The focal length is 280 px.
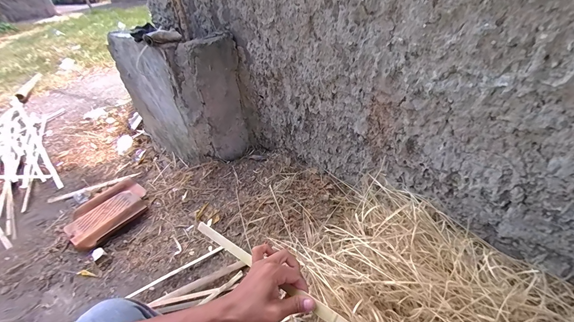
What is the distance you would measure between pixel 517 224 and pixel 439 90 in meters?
0.445

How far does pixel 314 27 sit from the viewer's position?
89.9 cm

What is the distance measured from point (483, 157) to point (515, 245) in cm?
29.9

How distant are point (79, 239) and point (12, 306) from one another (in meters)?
0.274

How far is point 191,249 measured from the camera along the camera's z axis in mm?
1049

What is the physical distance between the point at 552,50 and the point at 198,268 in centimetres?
113.8

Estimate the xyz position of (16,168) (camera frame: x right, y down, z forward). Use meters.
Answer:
(-1.542, 0.045, 1.553)

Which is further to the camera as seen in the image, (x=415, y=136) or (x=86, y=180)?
(x=86, y=180)

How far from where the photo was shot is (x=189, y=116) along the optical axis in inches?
47.76

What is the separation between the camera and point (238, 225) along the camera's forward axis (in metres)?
1.093

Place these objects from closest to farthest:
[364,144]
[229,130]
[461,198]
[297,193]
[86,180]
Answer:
[461,198] → [364,144] → [297,193] → [229,130] → [86,180]

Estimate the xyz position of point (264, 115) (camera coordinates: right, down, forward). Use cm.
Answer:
(-10.8, -21.0, 127.5)

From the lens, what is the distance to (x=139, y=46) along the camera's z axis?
115.8cm

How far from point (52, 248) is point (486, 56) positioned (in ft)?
5.272

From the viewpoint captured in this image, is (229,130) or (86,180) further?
(86,180)

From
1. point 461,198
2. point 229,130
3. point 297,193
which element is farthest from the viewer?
point 229,130

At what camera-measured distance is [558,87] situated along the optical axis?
0.588m

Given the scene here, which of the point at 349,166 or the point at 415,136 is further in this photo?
the point at 349,166

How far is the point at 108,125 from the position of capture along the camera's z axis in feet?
5.944

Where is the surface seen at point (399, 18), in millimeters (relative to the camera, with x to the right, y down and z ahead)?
(295, -374, 736)

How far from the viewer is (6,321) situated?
0.901 metres

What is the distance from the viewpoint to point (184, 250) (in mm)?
1049

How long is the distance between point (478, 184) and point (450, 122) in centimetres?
19.5
